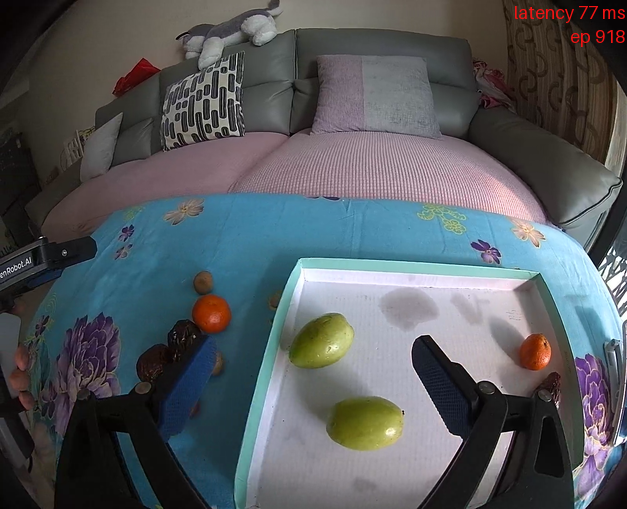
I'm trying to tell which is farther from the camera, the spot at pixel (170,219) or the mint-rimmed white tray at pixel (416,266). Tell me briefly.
The spot at pixel (170,219) is the more distant one.
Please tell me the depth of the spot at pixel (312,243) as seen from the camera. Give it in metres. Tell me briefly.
Its depth is about 0.301 m.
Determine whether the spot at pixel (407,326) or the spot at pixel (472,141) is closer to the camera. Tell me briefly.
The spot at pixel (407,326) sits closer.
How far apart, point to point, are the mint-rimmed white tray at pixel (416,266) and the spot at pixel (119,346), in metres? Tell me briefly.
0.345 m or so.
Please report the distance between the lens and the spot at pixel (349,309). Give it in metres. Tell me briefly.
I'd estimate 0.227 m.
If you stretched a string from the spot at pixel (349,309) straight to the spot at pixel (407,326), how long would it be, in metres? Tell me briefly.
Approximately 0.058 m.
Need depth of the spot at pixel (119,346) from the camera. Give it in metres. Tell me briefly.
Depth: 0.205 m.
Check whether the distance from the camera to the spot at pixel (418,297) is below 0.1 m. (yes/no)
No.
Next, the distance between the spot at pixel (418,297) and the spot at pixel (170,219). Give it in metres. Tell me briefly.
The distance is about 0.421 m.
